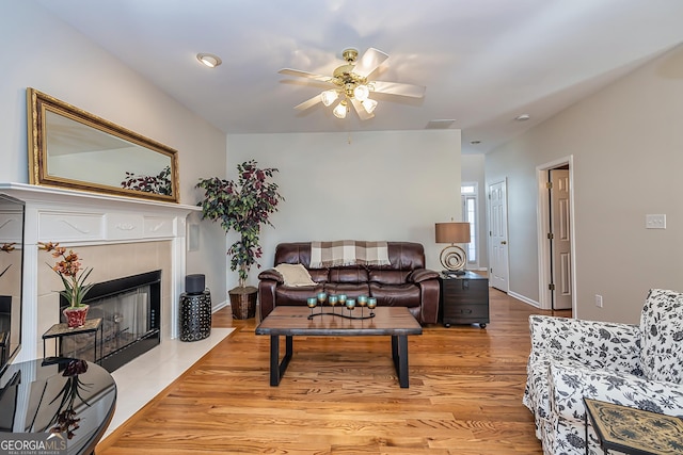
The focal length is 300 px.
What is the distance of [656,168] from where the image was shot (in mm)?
2605

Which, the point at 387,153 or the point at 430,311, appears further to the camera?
the point at 387,153

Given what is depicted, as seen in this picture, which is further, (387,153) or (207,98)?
(387,153)

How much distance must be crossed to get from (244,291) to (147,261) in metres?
1.31

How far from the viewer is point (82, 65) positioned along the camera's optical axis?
87.3 inches

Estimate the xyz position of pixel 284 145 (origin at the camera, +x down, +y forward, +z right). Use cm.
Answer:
(-125, 462, -87)

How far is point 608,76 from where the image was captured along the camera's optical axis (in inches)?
112

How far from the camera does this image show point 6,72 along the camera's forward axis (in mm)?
1748

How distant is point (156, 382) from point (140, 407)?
0.33 m

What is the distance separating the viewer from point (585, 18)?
2.03m

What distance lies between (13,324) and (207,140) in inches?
125

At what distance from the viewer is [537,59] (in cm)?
254

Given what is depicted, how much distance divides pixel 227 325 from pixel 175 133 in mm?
2262

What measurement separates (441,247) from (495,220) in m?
1.83

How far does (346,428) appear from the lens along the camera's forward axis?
1.75 meters

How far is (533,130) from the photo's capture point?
14.2ft

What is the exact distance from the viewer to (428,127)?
14.2 ft

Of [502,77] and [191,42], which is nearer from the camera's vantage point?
[191,42]

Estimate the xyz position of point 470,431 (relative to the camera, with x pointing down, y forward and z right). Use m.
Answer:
(1.16, 1.73, 0.73)

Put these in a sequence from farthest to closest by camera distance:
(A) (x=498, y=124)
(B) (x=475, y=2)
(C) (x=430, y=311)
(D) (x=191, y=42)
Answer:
(A) (x=498, y=124), (C) (x=430, y=311), (D) (x=191, y=42), (B) (x=475, y=2)

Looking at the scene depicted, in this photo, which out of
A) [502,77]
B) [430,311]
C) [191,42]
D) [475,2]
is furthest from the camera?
[430,311]

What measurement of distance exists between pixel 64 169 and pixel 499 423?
318cm

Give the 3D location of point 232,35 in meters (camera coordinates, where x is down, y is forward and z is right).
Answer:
(-1.39, 2.19, -0.79)
